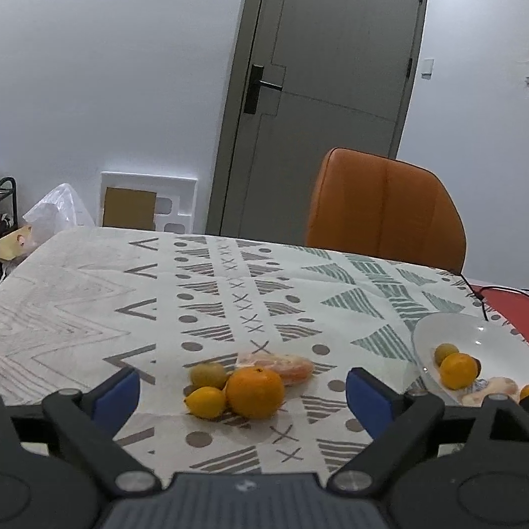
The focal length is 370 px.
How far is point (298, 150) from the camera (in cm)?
164.4
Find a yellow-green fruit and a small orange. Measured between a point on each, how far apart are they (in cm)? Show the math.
Yellow-green fruit: at (213, 375), depth ≈ 27.1 cm
Small orange: at (255, 391), depth ≈ 25.4 cm
Difference in the image plane ≈ 3.1 cm
Depth difference = 27.1 - 25.4 = 1.7 cm
Total distance = √(difference in the image plane² + depth difference²) = √(3.1² + 1.7²) = 3.5 cm
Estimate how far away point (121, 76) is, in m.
1.388
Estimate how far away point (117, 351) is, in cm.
29.2
